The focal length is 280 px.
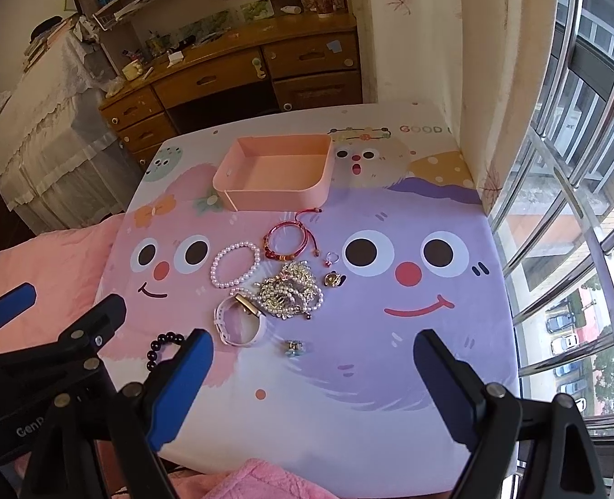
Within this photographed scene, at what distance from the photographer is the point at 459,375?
0.076 metres

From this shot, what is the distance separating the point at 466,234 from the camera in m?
0.333

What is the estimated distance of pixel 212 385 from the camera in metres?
0.300

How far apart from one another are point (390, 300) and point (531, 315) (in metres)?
0.374

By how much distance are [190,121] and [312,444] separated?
1.243 meters

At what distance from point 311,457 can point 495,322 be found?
10.28 inches

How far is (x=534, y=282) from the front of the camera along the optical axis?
0.765 metres

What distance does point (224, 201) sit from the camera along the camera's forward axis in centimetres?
41.9

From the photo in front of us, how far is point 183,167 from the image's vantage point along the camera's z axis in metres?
0.536

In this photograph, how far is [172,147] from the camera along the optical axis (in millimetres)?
595

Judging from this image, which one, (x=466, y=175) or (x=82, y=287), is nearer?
(x=466, y=175)

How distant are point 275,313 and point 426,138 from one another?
393 millimetres

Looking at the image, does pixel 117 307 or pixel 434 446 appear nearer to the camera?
pixel 117 307

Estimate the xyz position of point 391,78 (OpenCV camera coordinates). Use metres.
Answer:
(0.175, -0.358, 0.483)

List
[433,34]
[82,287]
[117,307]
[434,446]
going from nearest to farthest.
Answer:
[117,307]
[434,446]
[433,34]
[82,287]

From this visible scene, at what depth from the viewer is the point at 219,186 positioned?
421 millimetres

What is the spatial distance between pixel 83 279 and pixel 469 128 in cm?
97.0

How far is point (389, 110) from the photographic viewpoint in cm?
50.1

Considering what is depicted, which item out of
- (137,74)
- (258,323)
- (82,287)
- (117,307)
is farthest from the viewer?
(137,74)

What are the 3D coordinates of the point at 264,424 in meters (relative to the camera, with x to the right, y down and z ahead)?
(-0.049, 0.196, 0.266)

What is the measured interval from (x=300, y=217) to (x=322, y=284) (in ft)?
0.364

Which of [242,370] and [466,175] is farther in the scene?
[466,175]

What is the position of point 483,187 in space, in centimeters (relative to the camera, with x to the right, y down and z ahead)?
(25.2, -9.0, 33.4)
